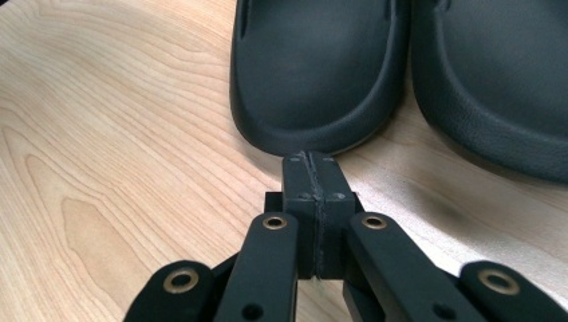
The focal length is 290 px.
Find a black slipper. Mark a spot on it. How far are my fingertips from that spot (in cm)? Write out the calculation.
Where the fingertips would meet: pixel (306, 177), depth ≈ 11.2 cm
Black slipper: pixel (318, 55), depth ≈ 13.8 cm
Ahead = object depth - fingertip depth = 13.8 - 11.2 = 2.6 cm
Right of the fingertips ≈ 0.8 cm
Down from the fingertips ≈ -5.6 cm
Total distance = √(ahead² + right² + down²) = √(2.6² + 0.8² + (-5.6)²) = 6.2 cm
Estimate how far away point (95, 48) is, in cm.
24.5
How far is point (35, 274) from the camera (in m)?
0.15
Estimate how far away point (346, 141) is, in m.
0.11
